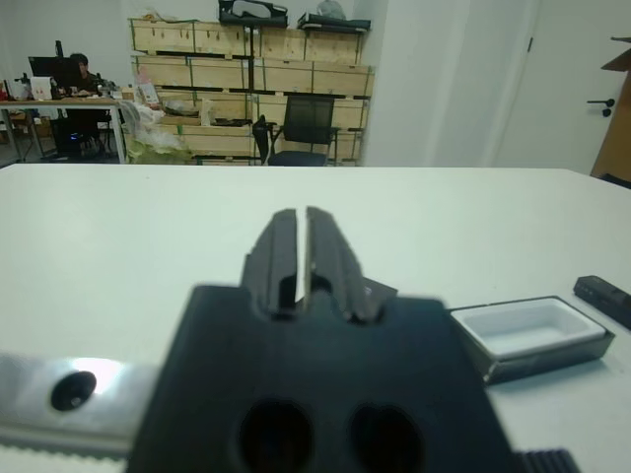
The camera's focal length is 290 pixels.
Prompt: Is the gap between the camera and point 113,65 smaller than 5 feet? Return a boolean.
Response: False

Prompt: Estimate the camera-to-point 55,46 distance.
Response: 8.7 feet from the camera.

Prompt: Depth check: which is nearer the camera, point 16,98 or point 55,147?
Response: point 16,98

